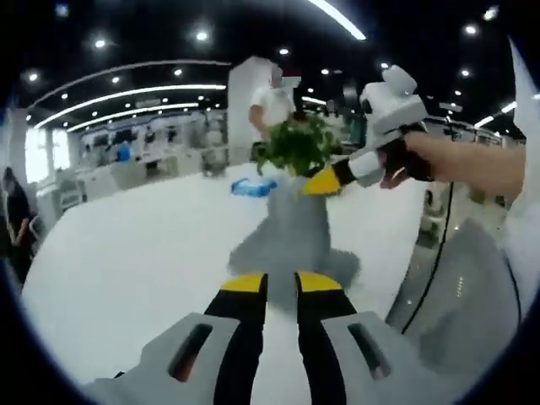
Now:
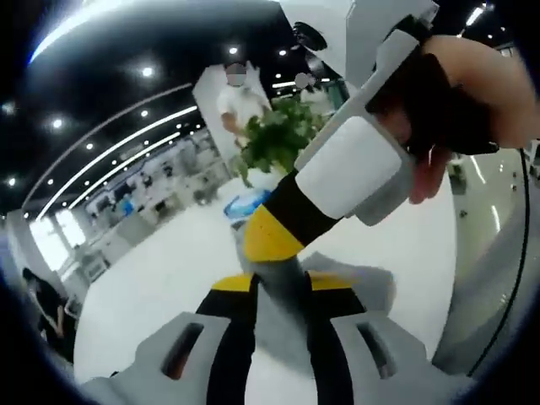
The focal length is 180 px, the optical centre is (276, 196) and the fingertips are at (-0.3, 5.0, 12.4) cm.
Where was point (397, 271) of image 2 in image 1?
[364, 254]
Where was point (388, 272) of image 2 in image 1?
[356, 258]
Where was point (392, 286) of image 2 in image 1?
[359, 268]
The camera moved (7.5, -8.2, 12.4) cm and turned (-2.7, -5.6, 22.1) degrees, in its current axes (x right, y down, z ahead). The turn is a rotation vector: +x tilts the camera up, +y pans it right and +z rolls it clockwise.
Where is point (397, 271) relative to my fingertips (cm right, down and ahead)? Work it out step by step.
In image 1: (364, 254)
Lens distortion: too large to triangulate
Depth by eye ~ 20.6 cm
Right of the camera ~ 18.0 cm
Down from the camera ~ 11.1 cm
Offset = (right, down, depth) - fingertips = (18.0, 11.1, 20.6) - (-0.3, 5.0, 12.4) = (18.3, 6.1, 8.2) cm
Between the fingers? no
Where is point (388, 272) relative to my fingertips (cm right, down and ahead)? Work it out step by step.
In image 1: (356, 258)
Lens distortion: too large to triangulate
Depth by eye ~ 21.3 cm
Right of the camera ~ 16.7 cm
Down from the camera ~ 11.4 cm
Offset = (right, down, depth) - fingertips = (16.7, 11.4, 21.3) - (-0.3, 5.0, 12.4) = (17.0, 6.4, 8.9) cm
Between the fingers? no
